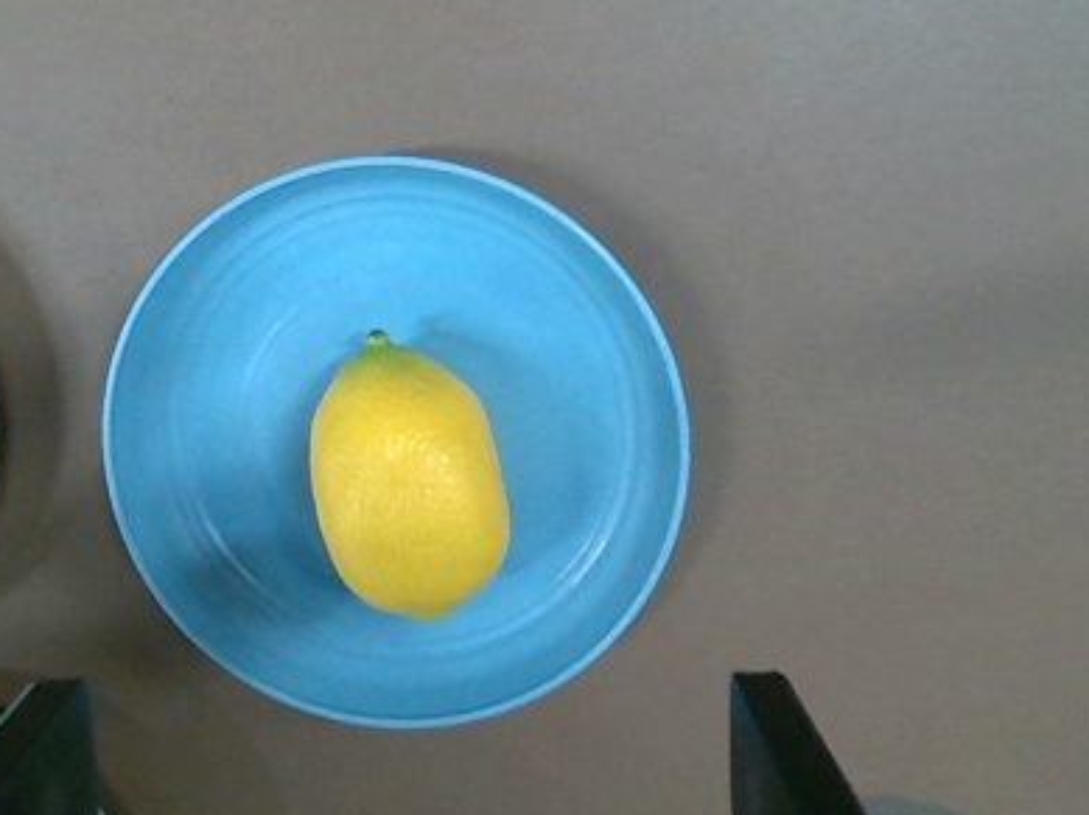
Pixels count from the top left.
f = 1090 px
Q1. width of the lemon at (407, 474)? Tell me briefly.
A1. About 5.6 centimeters, judging by the image.

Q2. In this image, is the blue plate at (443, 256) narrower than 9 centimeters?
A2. no

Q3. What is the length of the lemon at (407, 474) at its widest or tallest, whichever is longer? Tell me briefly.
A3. Somewhere around 9.1 centimeters.

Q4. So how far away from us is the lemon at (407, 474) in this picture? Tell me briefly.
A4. Depth: 32.1 centimeters.

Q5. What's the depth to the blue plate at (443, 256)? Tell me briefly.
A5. Roughly 36.6 centimeters from the viewpoint.

